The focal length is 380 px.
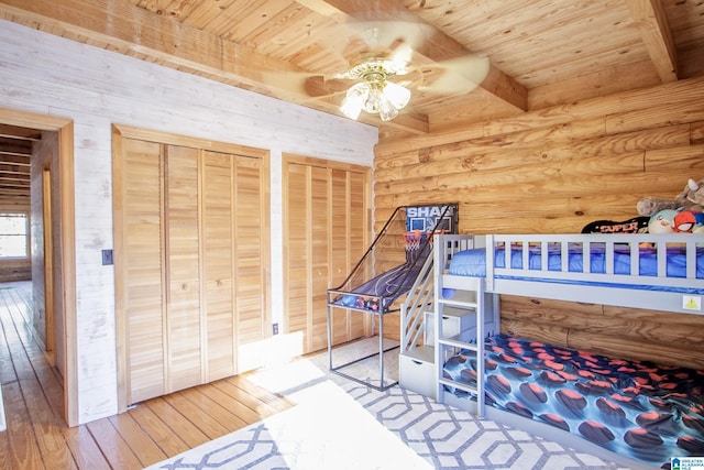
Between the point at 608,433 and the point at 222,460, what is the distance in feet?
7.09

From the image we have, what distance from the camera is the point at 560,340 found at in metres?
3.25

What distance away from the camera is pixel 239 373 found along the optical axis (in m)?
3.46

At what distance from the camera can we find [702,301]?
5.93ft

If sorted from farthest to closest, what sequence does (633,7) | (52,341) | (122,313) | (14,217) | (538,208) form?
(14,217) > (52,341) > (538,208) > (122,313) > (633,7)

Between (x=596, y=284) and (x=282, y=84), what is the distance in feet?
8.00

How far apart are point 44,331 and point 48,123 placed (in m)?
3.01

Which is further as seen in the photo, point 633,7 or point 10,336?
point 10,336

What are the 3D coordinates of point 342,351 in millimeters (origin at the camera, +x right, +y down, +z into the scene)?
(-99, 1235, 4074)

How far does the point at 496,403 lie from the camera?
2.59 meters

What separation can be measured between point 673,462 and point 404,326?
67.8 inches

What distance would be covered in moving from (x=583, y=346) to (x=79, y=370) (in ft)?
12.3

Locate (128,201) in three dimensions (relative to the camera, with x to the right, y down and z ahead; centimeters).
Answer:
(-164, -24, 281)

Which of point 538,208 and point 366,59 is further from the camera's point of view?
point 538,208

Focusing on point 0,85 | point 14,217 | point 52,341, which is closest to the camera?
point 0,85

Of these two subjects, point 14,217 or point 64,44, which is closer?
point 64,44

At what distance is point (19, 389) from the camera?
3154 millimetres

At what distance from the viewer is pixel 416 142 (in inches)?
167

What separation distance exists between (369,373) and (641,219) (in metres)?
2.37

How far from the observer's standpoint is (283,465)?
7.02 feet

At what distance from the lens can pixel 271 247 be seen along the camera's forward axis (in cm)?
367

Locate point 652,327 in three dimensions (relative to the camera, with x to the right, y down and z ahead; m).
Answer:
(2.20, 0.68, 2.81)

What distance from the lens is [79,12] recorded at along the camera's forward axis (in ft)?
6.43
